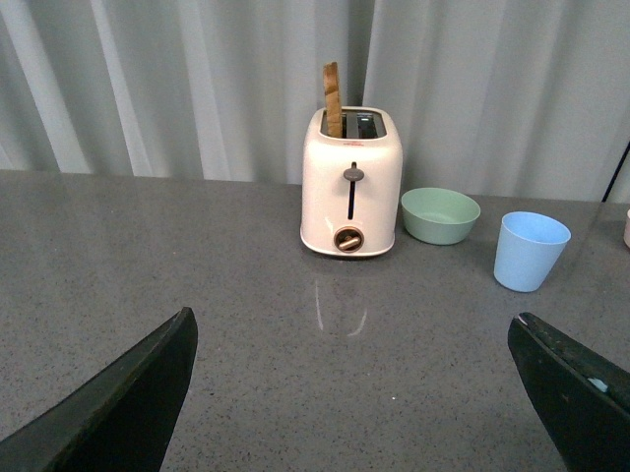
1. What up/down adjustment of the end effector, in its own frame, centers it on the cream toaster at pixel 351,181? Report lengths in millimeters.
down 105 millimeters
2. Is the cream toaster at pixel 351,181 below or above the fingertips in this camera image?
above
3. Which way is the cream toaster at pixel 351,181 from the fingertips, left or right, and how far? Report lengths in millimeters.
right 37 millimeters
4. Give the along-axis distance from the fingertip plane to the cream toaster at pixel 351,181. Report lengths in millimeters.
369 millimeters
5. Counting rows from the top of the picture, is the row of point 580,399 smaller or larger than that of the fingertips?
larger
